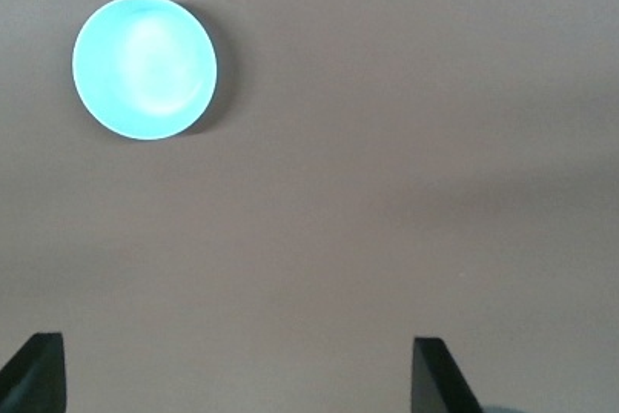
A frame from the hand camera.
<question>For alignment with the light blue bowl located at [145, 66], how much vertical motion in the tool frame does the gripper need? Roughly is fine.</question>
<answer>up: 77 mm</answer>
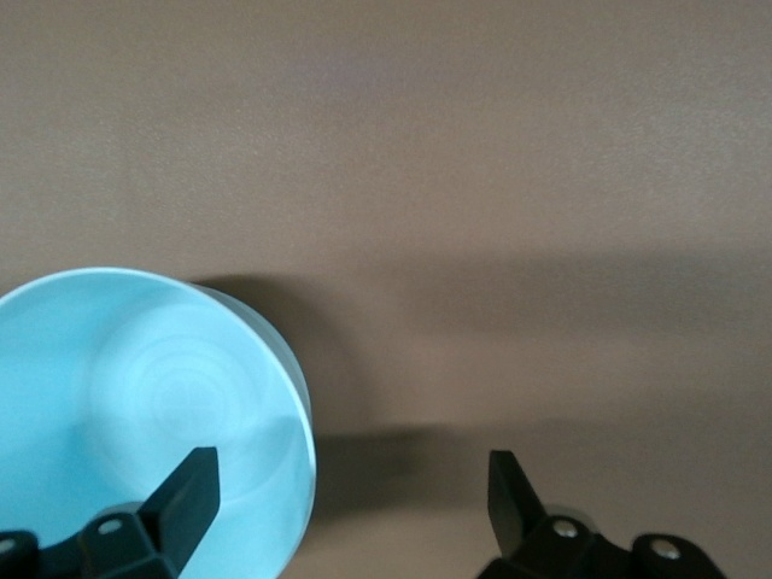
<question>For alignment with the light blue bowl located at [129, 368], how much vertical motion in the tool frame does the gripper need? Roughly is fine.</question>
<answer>up: 28 mm</answer>
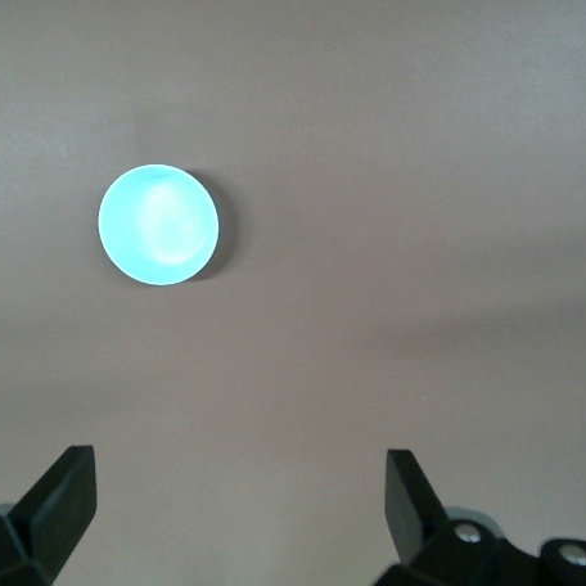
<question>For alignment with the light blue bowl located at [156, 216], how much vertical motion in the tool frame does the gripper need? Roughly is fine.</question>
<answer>up: 84 mm</answer>
